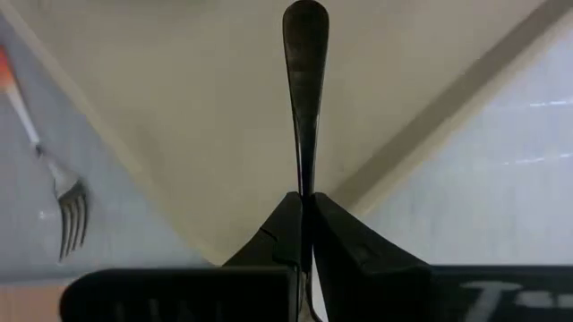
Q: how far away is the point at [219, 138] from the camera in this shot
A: 23.1 centimetres
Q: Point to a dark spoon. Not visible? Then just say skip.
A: [305, 98]
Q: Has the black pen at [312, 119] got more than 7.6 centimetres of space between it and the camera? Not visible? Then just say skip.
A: skip
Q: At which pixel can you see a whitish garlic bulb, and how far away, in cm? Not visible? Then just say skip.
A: skip
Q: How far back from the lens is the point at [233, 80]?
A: 23.1 centimetres
